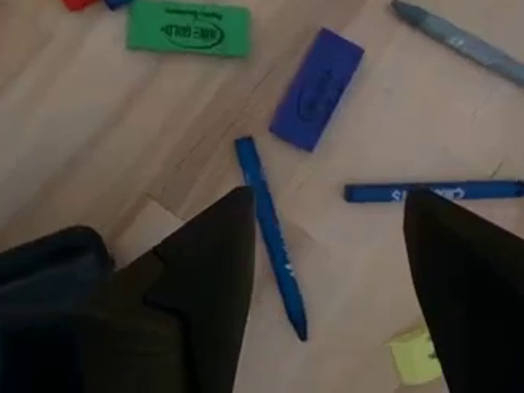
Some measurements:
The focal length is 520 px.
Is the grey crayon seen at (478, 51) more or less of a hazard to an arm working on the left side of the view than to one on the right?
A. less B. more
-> A
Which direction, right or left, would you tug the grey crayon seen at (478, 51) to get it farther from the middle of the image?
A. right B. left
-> A
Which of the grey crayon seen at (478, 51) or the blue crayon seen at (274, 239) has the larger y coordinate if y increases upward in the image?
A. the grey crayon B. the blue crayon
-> A
